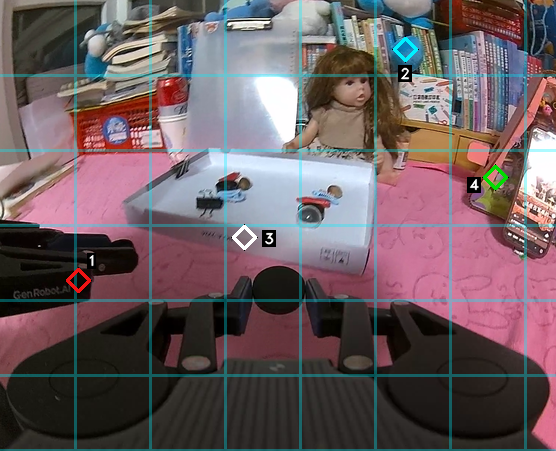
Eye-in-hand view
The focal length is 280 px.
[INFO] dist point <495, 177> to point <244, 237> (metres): 0.37
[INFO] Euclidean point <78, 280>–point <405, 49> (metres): 0.59
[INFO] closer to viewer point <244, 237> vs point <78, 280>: point <78, 280>
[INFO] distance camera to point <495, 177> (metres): 0.32
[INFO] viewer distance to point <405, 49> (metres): 0.42
